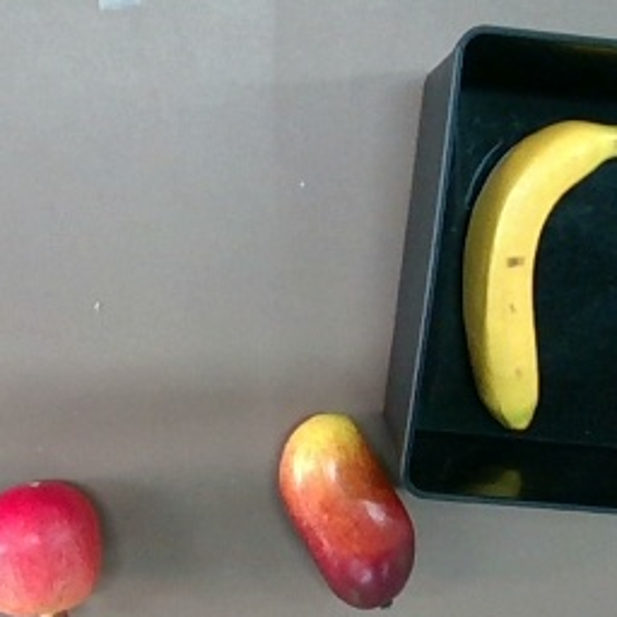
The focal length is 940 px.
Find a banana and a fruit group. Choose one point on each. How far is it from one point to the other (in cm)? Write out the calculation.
Banana: at (560, 155), depth ~ 52.1 cm
Fruit group: at (345, 507), depth ~ 53.0 cm
Offset across the image ~ 23.1 cm
Depth offset = 53.0 - 52.1 = 0.9 cm
Total distance = sqrt(offset across the image**2 + depth offset**2) = sqrt(23.1**2 + 0.9**2) = 23.1 cm
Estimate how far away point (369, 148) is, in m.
0.560
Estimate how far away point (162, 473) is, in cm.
58.5
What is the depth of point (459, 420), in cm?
58.4
